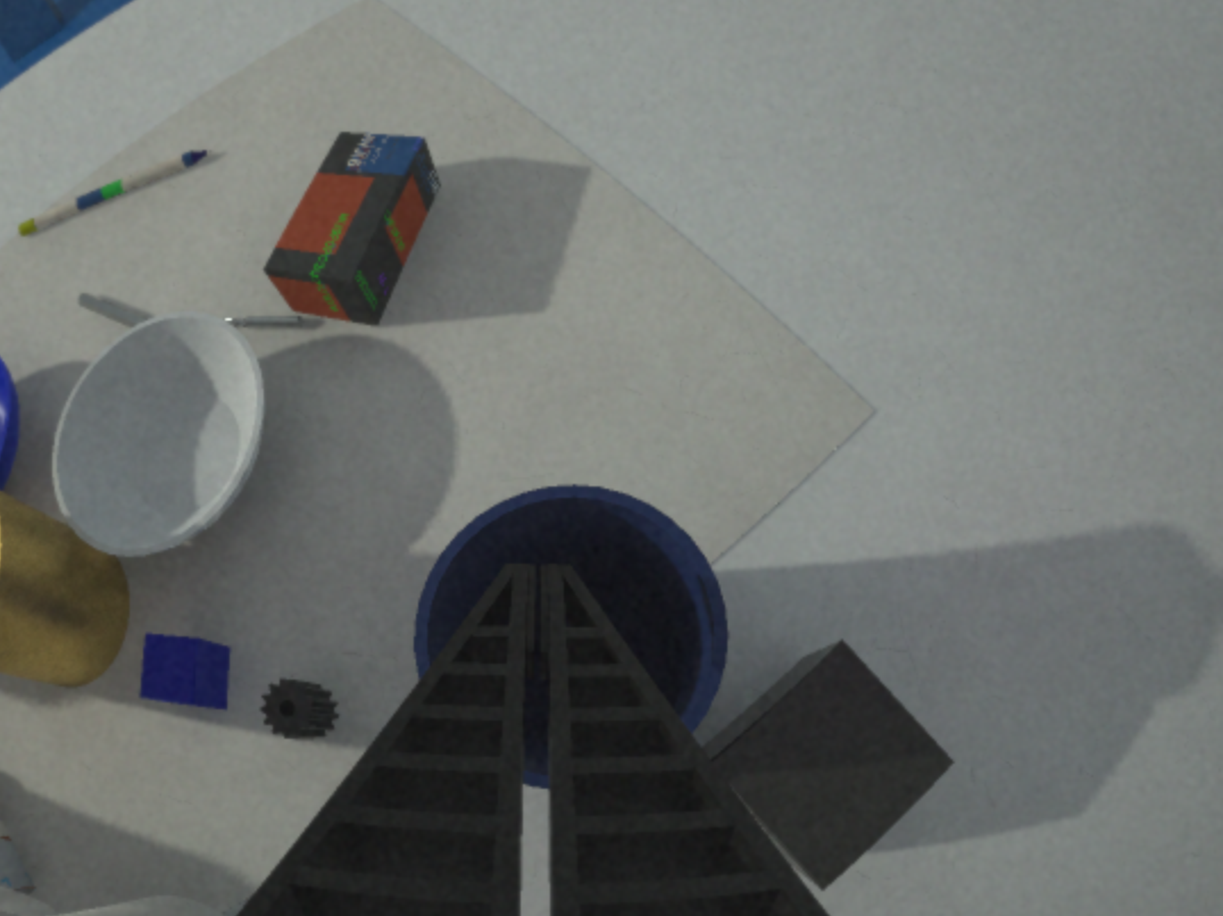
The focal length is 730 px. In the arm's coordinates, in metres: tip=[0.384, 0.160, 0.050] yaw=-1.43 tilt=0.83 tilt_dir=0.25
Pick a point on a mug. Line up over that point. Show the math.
Mug: at (612, 571)
Going straight down, the gripper lands at: (575, 638)
Offset right in the picture ≈ 0.013 m
Offset up in the picture ≈ 0.019 m
Picture right, in the arm's axes = (cos(yaw), sin(yaw)) = (cos(-1.43), sin(-1.43)) = (0.140, -0.990)
Picture up, in the arm's axes = (-sin(yaw), cos(yaw)) = (0.990, 0.140)
Move = offset right × picture right + offset up × picture up = 0.013 × (0.140, -0.990) + 0.019 × (0.990, 0.140) = (0.021, -0.010) m
Target = tip + move = (0.384, 0.160) + (0.021, -0.010) = (0.405, 0.150) m
Distance to move = √(0.021² + (-0.010)²) = 0.023 m
Lined up to begin with (within 0.02 m)? 0.023 ≥ 0.02, so no
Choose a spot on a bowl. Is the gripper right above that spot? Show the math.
Bowl: at (160, 435)
Going straight down, the gripper lands at: (575, 638)
Offset right in the picture ≈ -0.186 m
Offset up in the picture ≈ 0.082 m
Picture right, in the arm's axes = (cos(yaw), sin(yaw)) = (cos(-1.43), sin(-1.43)) = (0.140, -0.990)
Picture up, in the arm's axes = (-sin(yaw), cos(yaw)) = (0.990, 0.140)
Move = offset right × picture right + offset up × picture up = -0.186 × (0.140, -0.990) + 0.082 × (0.990, 0.140) = (0.055, 0.196) m
Target = tip + move = (0.384, 0.160) + (0.055, 0.196) = (0.439, 0.356) m
Distance to move = √(0.055² + 0.196²) = 0.204 m
Lined up (within 0.02 m)? 0.204 ≥ 0.02, so no
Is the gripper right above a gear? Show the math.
Gear: at (308, 714)
Going straight down, the gripper lands at: (575, 638)
Offset right in the picture ≈ -0.089 m
Offset up in the picture ≈ -0.032 m
Picture right, in the arm's axes = (cos(yaw), sin(yaw)) = (cos(-1.43), sin(-1.43)) = (0.140, -0.990)
Picture up, in the arm's axes = (-sin(yaw), cos(yaw)) = (0.990, 0.140)
Move = offset right × picture right + offset up × picture up = -0.089 × (0.140, -0.990) + (-0.032) × (0.990, 0.140) = (-0.044, 0.084) m
Target = tip + move = (0.384, 0.160) + (-0.044, 0.084) = (0.340, 0.244) m
Distance to move = √((-0.044)² + 0.084²) = 0.095 m
Lined up (within 0.02 m)? 0.095 ≥ 0.02, so no
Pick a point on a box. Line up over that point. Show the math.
Box: at (355, 228)
Going straight down, the gripper lands at: (575, 638)
Offset right in the picture ≈ -0.088 m
Offset up in the picture ≈ 0.160 m
Picture right, in the arm's axes = (cos(yaw), sin(yaw)) = (cos(-1.43), sin(-1.43)) = (0.140, -0.990)
Picture up, in the arm's axes = (-sin(yaw), cos(yaw)) = (0.990, 0.140)
Move = offset right × picture right + offset up × picture up = -0.088 × (0.140, -0.990) + 0.160 × (0.990, 0.140) = (0.146, 0.110) m
Target = tip + move = (0.384, 0.160) + (0.146, 0.110) = (0.530, 0.270) m
Distance to move = √(0.146² + 0.110²) = 0.183 m
Lined up to begin with (within 0.02 m)? 0.183 ≥ 0.02, so no
